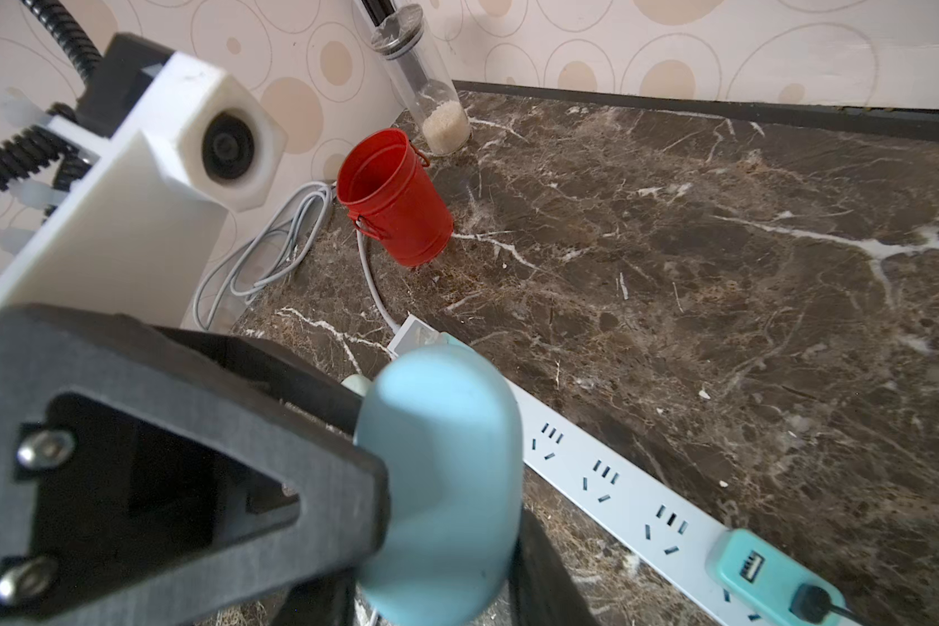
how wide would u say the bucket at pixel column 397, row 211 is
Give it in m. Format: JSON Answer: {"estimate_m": 0.093}
